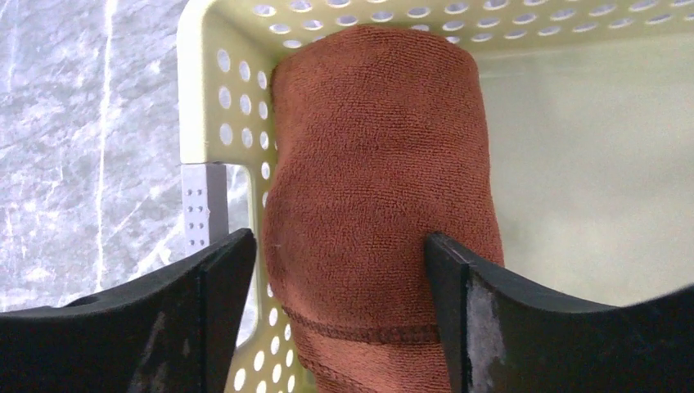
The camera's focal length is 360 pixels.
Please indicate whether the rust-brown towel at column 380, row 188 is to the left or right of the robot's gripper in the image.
Right
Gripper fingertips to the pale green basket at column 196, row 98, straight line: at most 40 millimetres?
No
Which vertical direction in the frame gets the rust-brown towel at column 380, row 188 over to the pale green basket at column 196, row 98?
Up
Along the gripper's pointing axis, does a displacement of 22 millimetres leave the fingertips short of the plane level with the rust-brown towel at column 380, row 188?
No
